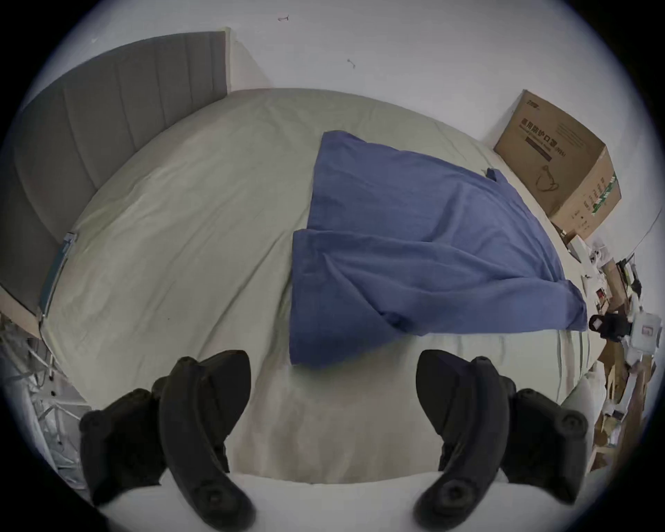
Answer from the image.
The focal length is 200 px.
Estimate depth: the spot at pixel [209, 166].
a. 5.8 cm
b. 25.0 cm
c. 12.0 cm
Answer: b
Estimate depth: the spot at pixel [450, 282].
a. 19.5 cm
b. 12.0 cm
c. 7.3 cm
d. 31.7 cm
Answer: a
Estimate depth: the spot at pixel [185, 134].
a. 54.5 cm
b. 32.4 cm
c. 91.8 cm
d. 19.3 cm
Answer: b
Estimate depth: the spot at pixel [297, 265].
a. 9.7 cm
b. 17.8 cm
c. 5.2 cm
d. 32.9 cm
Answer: b
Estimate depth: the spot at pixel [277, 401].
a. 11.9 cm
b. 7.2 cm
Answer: a
